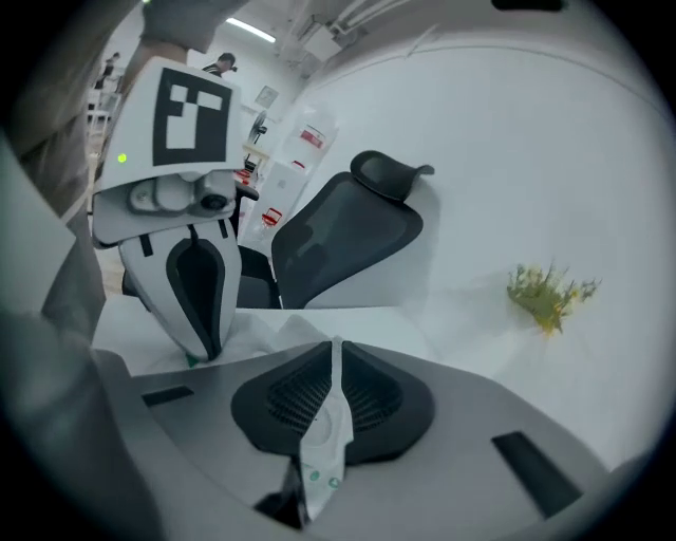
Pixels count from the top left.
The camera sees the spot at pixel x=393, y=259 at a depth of 20.6 inches.
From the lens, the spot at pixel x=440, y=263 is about 16.2 inches away.
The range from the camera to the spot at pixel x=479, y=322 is 12.3 inches.
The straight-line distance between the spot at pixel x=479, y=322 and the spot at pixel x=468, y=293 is 3.2 inches.
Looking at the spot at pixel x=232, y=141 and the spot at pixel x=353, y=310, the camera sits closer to the spot at pixel x=232, y=141.
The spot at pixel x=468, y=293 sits 13.6 inches from the camera.
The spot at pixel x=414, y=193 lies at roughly 19.6 inches from the camera.
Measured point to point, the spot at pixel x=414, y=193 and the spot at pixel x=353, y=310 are 17.8 inches apart.
